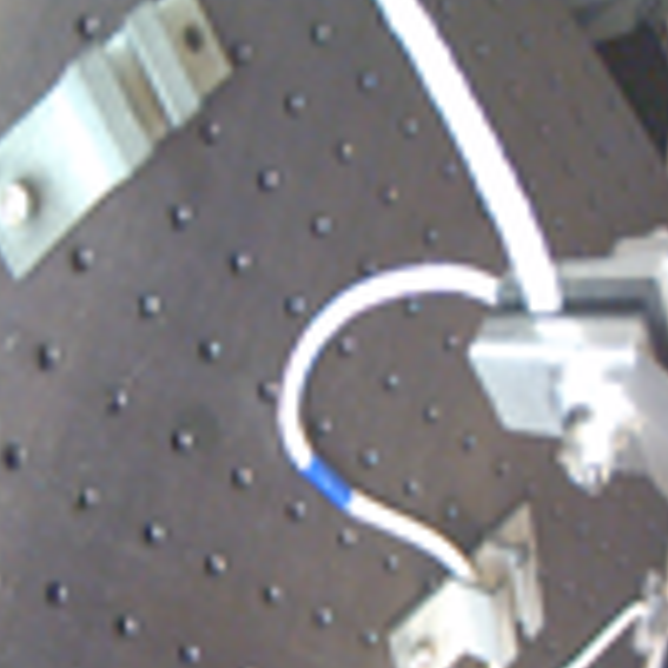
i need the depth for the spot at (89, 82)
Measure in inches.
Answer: 7.0 inches.
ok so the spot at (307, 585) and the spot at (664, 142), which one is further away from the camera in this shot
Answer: The spot at (664, 142).
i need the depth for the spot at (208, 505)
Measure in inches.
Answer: 9.0 inches.
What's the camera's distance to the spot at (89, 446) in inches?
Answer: 8.1 inches.
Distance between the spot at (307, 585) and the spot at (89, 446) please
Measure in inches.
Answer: 3.6 inches.
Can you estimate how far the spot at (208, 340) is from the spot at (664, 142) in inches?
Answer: 38.7 inches.
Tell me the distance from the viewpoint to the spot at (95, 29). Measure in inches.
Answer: 8.1 inches.
